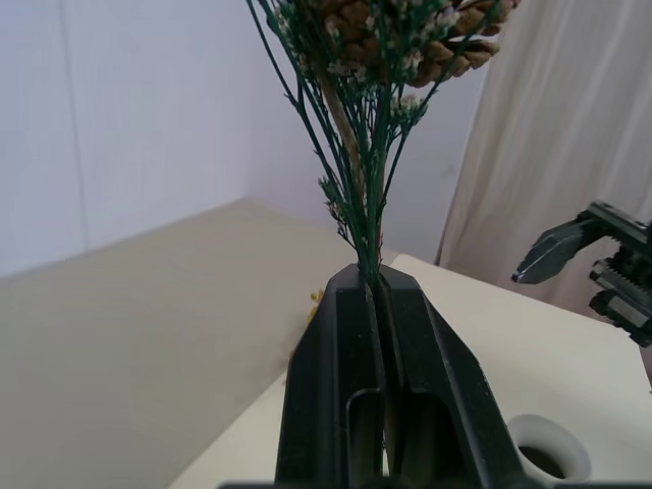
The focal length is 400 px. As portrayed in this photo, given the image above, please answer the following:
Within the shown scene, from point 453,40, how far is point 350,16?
22 mm

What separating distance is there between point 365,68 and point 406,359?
0.189ft

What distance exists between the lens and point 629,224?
229mm

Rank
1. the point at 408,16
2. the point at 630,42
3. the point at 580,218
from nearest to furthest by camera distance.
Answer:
the point at 408,16
the point at 580,218
the point at 630,42

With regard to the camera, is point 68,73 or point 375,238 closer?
point 375,238

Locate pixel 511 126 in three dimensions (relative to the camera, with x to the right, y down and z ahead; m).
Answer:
(0.489, -0.314, 1.052)

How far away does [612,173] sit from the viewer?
3.263 feet

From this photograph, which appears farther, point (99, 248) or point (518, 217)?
point (518, 217)

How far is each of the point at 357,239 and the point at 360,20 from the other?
0.045 meters

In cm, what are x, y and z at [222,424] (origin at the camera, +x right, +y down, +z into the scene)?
(-10.1, 17.4, 38.9)

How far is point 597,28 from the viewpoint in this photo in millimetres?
916

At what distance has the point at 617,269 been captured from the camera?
0.234m

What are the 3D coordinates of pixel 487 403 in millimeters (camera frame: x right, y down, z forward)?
(25, 25, 62)

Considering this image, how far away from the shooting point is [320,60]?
8.5 cm

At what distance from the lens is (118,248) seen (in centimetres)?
64.8

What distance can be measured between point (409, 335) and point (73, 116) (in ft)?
1.932

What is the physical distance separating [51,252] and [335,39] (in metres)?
0.586

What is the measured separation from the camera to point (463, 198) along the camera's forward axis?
3.807 feet

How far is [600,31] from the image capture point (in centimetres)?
91.6

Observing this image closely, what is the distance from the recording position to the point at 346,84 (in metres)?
0.084

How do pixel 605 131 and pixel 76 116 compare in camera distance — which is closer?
pixel 76 116

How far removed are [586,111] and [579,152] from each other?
9.9 cm

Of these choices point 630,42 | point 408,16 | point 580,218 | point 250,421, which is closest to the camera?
point 408,16
